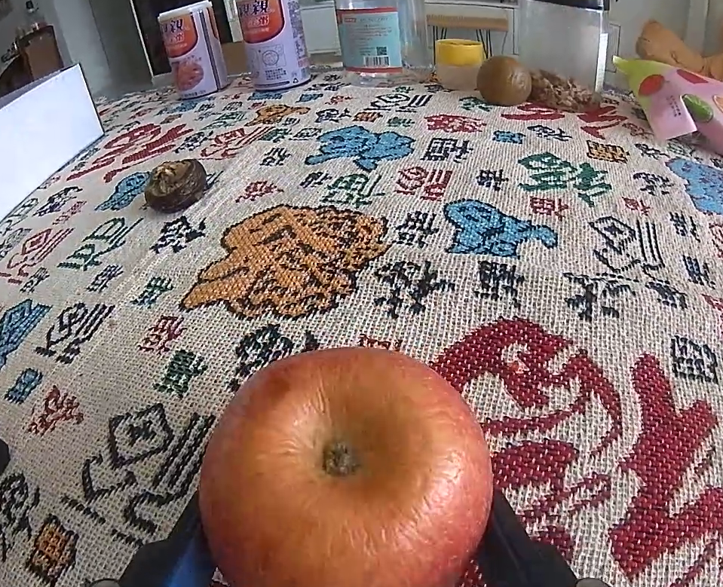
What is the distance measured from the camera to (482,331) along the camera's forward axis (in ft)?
0.58

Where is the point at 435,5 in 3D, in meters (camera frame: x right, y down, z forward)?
(0.426, -1.680, 2.282)

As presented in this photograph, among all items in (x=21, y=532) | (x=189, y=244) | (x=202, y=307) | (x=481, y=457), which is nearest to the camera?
(x=481, y=457)

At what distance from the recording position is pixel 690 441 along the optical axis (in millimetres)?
128

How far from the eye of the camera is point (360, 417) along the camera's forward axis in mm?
86

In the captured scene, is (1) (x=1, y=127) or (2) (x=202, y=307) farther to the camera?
(1) (x=1, y=127)

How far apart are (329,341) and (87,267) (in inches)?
6.80

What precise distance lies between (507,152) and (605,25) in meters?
0.19

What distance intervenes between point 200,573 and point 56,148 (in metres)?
0.49

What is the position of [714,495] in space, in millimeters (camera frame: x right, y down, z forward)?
(120, 60, 111)

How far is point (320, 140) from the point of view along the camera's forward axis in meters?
0.33

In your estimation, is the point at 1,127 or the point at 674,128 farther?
the point at 1,127

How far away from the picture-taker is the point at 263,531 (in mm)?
75

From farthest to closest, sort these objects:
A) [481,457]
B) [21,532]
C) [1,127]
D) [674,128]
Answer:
[1,127] → [674,128] → [21,532] → [481,457]

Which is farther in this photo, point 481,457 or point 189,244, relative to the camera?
point 189,244

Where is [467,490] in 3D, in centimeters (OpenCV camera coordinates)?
(2.1, 3.8, 8.3)

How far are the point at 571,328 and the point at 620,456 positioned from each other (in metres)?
0.06

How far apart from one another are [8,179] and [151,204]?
0.752ft

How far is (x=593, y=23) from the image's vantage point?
0.32 meters

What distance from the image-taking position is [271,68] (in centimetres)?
44.9

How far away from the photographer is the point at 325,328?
0.18 m

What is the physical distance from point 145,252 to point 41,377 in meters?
0.10

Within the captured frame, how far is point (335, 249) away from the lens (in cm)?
22.6
